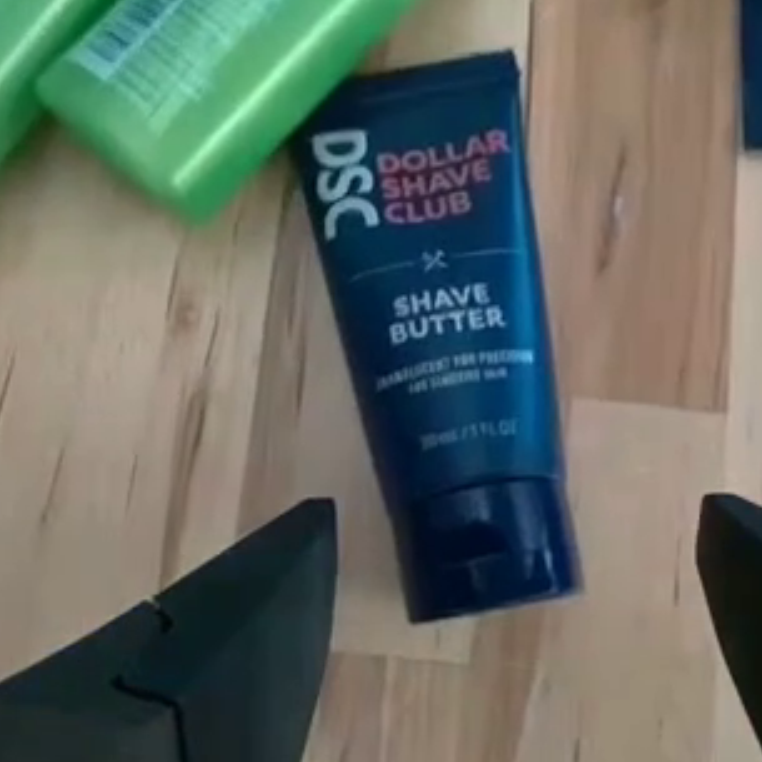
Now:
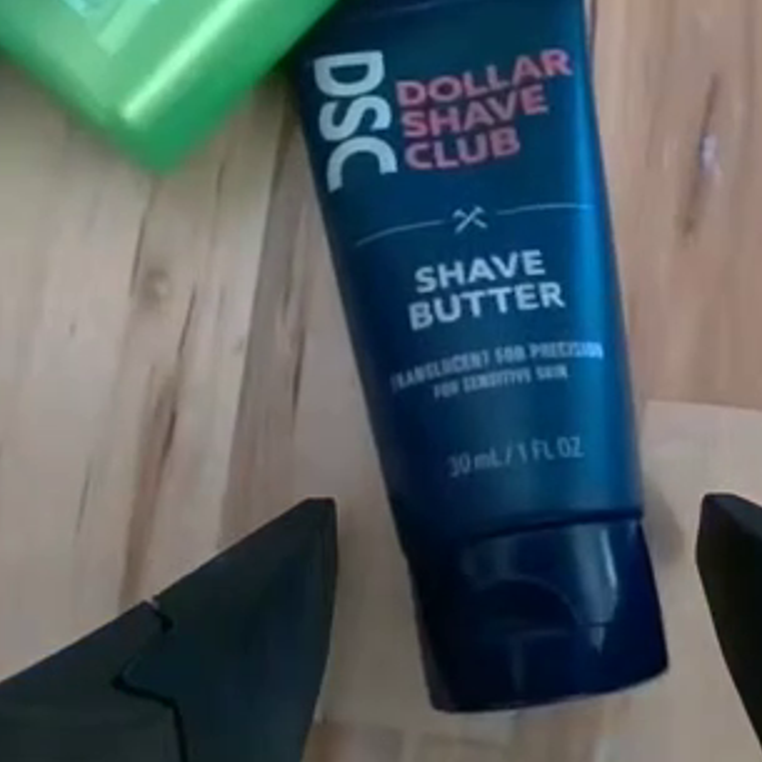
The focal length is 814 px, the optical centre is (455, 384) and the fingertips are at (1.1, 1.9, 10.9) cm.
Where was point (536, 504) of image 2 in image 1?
[484, 468]
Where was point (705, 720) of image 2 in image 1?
[622, 637]
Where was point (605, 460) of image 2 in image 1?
[536, 436]
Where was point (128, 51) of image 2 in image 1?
[171, 133]
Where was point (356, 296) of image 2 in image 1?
[347, 319]
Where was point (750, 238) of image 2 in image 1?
[649, 274]
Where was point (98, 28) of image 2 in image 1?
[149, 117]
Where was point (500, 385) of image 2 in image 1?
[457, 383]
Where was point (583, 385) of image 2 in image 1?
[519, 382]
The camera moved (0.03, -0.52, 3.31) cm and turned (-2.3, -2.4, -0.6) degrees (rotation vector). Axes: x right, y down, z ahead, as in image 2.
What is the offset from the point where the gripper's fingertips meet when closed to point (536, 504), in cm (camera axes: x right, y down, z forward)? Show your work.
Match in image 1: (484, 468)
Lens distortion: small
With the camera's turn undone = (484, 468) rotated by (2.3, 2.4, 0.6) degrees = (517, 436)
Shift in y = 436 - 504 = -68 px
Pixels from centre = 436 - 384 = 52 px
Depth = (focal length · move down - pixels from centre · move ahead) / shift = (814 · (-0.52) - 52 · 3.31) / (-68) = (-423.28 - 172.12) / (-68) = -595.4 / (-68) = 8.8 cm
Right of the camera = (x - centre x) · depth / focal length = (536 - 455) · 8.8 / 814 = 0.9 cm
Down from the camera = (y - centre y) · depth / focal length = (504 - 384) · 8.8 / 814 = 1.3 cm
From the fingertips = (right, down, depth) - fingertips = (0.9, 1.3, 8.8) - (1.1, 1.9, 10.9) = (-0.2, -0.6, -2.1) cm
Would the fingertips close on that exact spot? maybe
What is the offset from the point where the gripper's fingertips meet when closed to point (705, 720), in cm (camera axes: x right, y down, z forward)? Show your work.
Match in image 1: (622, 637)
Lens distortion: small
With the camera's turn undone = (622, 637) rotated by (2.3, 2.4, 0.6) degrees = (653, 606)
Shift in y = 606 - 720 = -114 px
Pixels from centre = 606 - 384 = 222 px
Depth = (focal length · move down - pixels from centre · move ahead) / shift = (814 · (-0.52) - 222 · 3.31) / (-114) = (-423.28 - 734.82) / (-114) = -1158.1 / (-114) = 10.2 cm
Right of the camera = (x - centre x) · depth / focal length = (705 - 455) · 10.2 / 814 = 3.1 cm
Down from the camera = (y - centre y) · depth / focal length = (720 - 384) · 10.2 / 814 = 4.2 cm
From the fingertips = (right, down, depth) - fingertips = (3.1, 4.2, 10.2) - (1.1, 1.9, 10.9) = (2.0, 2.3, -0.7) cm
Would the fingertips close on that exact spot? no
